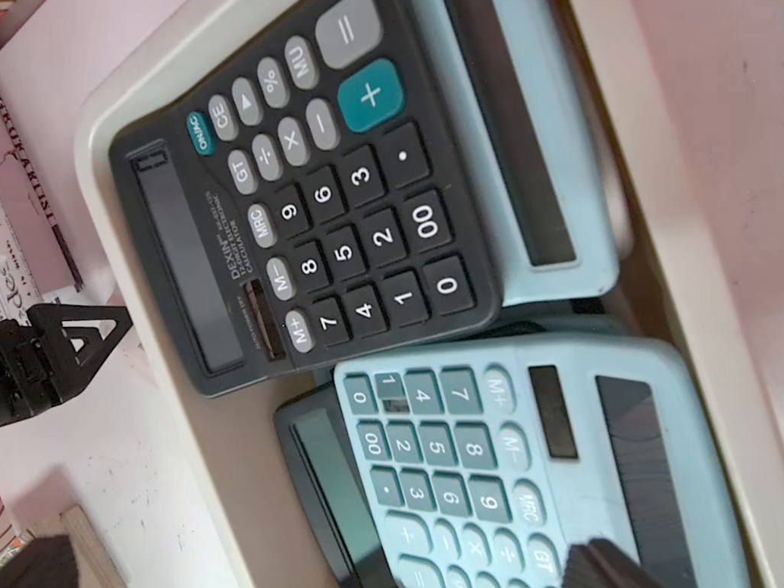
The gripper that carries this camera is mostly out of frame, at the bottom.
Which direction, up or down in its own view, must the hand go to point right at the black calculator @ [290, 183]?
up

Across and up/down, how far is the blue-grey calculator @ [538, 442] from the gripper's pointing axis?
right 7.6 centimetres, down 4.6 centimetres

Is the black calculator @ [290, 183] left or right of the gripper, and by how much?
left 1.7 centimetres

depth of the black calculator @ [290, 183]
about 20.0 centimetres

